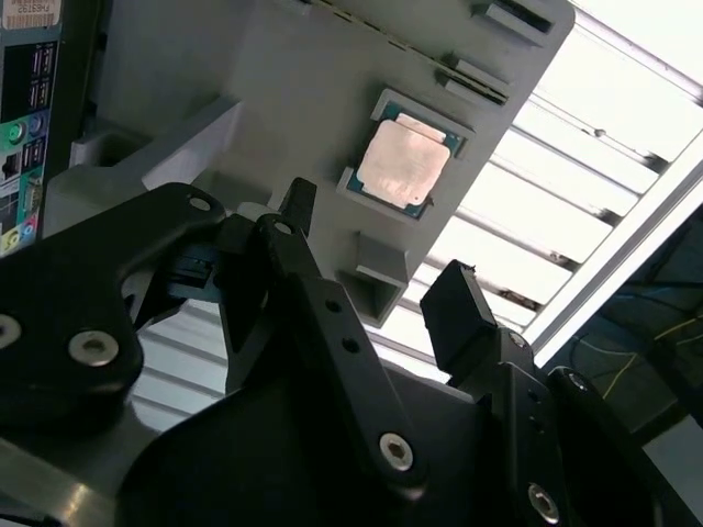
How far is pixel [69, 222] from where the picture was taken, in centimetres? Somewhere near 12.7 centimetres.
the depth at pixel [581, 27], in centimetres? About 22.3 centimetres.
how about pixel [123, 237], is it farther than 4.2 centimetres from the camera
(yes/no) Yes
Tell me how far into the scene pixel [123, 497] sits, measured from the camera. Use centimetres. 5.2 centimetres or so.
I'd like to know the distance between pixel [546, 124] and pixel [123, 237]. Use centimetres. It's about 24.0 centimetres.
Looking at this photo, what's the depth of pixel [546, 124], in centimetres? Looks like 24.9 centimetres.
